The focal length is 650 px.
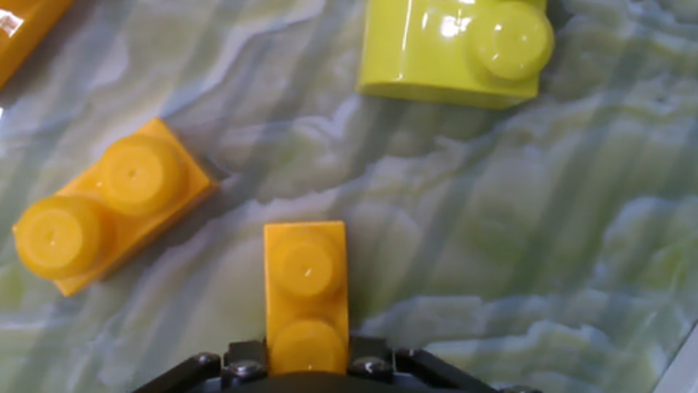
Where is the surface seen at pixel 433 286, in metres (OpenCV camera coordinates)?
(0.035, 0.037, 0.274)

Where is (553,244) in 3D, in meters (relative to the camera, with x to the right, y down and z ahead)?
(0.085, 0.020, 0.279)

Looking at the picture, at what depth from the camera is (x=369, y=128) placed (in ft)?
0.889

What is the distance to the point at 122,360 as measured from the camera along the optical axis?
263 millimetres

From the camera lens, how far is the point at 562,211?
0.279 m

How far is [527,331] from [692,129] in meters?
0.110

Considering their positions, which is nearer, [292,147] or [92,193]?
[92,193]

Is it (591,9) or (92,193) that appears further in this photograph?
(591,9)

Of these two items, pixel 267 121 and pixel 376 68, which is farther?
pixel 267 121

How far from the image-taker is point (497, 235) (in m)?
0.276

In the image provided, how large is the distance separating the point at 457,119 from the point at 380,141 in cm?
3.3

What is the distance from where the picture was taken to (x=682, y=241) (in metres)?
0.284

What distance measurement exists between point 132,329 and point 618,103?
0.221 m

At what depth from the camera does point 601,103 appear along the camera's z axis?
0.280 meters

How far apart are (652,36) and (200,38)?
0.189 meters

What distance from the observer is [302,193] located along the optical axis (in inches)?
10.58

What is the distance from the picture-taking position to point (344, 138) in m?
0.270

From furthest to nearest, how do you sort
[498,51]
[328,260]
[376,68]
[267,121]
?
1. [267,121]
2. [376,68]
3. [498,51]
4. [328,260]

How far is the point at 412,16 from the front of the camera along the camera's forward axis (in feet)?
0.780

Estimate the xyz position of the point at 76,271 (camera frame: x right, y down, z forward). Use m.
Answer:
(-0.088, 0.024, 0.209)

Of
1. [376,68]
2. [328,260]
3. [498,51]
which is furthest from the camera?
[376,68]

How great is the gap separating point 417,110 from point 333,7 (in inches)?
2.17

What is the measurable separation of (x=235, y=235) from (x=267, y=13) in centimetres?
9.2
